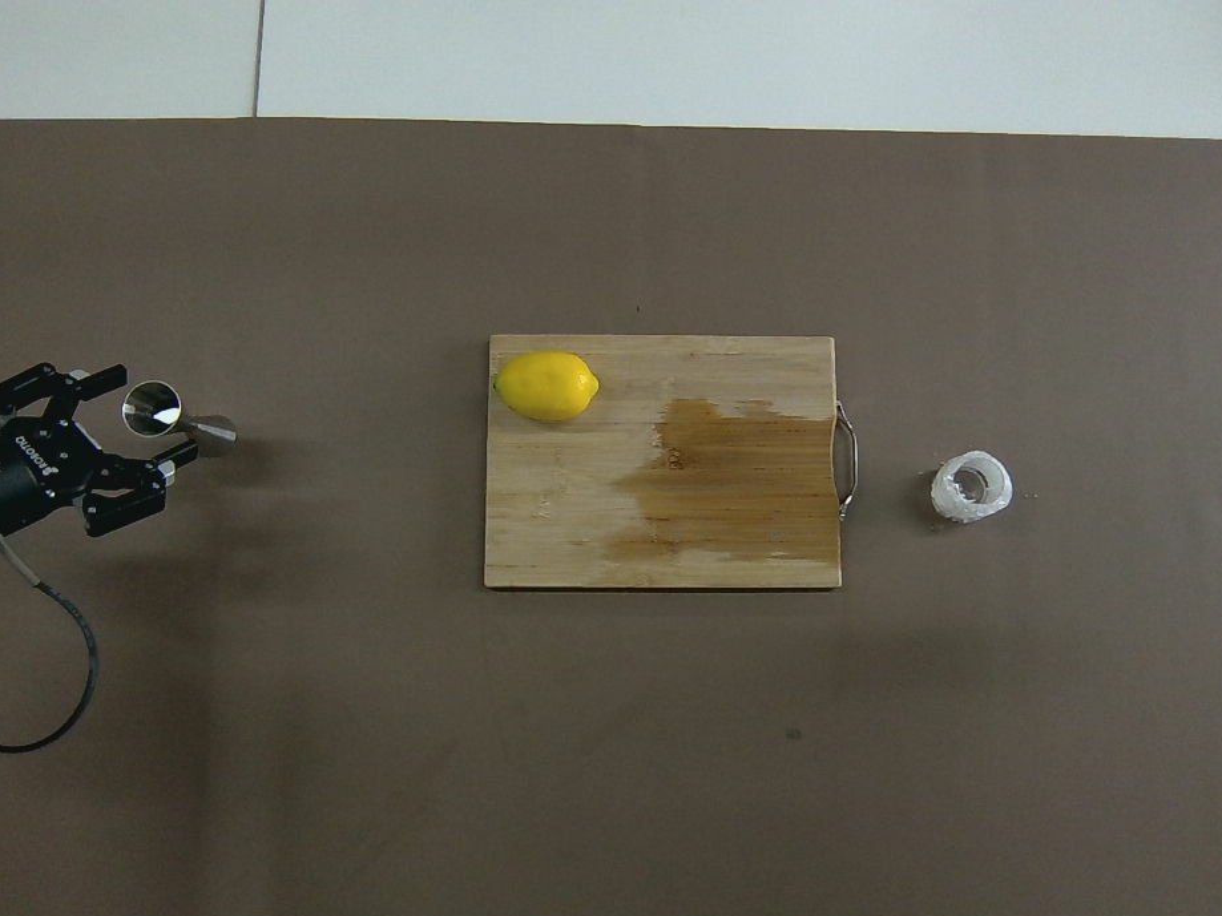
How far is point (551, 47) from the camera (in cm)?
94.7
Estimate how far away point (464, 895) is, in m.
0.826
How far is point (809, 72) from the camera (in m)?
0.944
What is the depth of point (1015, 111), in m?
0.943
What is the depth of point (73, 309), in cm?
89.4
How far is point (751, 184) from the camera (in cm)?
92.7
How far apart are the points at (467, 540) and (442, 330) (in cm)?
20.9
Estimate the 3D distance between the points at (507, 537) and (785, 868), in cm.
39.8
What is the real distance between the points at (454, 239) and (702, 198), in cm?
25.5
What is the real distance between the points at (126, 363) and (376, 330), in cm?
24.4
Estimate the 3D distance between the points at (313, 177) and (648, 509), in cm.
48.2
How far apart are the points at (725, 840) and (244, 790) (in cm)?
44.2
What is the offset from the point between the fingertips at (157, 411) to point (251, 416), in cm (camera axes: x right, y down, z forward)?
3.3, -0.3, 11.3
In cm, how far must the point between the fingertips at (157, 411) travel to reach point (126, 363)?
15.9
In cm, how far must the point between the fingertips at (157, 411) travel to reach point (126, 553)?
17.2
